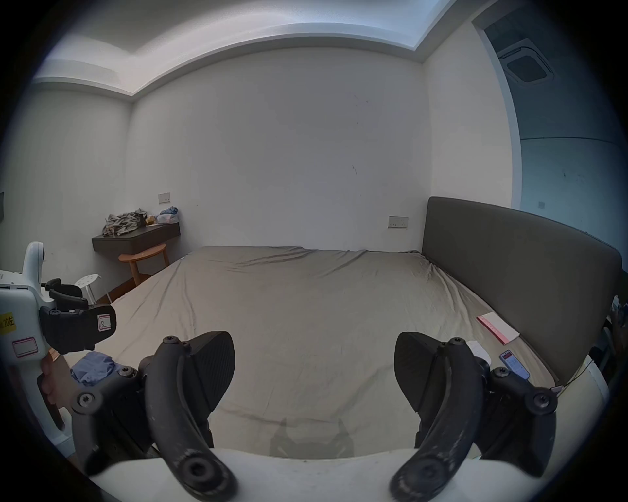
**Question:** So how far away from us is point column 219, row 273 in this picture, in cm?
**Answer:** about 104.6cm

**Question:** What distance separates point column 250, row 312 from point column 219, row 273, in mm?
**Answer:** about 474mm

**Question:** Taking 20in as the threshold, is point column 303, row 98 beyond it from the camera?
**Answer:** yes

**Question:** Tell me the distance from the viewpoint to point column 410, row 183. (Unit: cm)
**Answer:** about 133.0cm

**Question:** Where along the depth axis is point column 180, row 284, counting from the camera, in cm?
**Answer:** about 87.8cm

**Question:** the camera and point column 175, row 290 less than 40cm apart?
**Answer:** no

